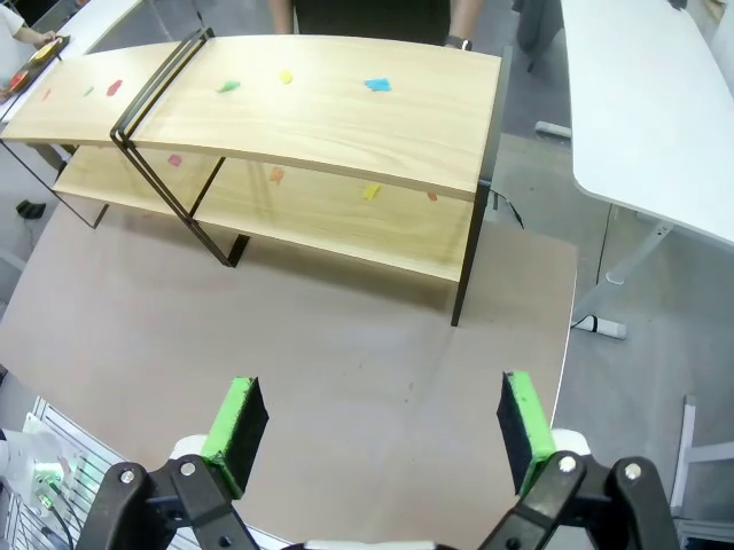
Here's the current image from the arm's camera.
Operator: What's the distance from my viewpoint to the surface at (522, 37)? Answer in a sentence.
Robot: The z-distance from the camera to the surface at (522, 37) is 202.5 centimetres.
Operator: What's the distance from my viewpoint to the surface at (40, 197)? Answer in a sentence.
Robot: The surface at (40, 197) appears at a camera distance of 214.6 centimetres.
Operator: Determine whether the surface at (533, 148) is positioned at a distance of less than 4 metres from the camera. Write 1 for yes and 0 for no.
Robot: 1
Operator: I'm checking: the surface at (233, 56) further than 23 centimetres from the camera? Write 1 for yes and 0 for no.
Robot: 1
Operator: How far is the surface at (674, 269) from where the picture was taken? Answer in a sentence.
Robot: The surface at (674, 269) lies at roughly 154.0 centimetres from the camera.
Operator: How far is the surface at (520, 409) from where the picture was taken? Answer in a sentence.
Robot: The camera is separated from the surface at (520, 409) by 10.9 centimetres.
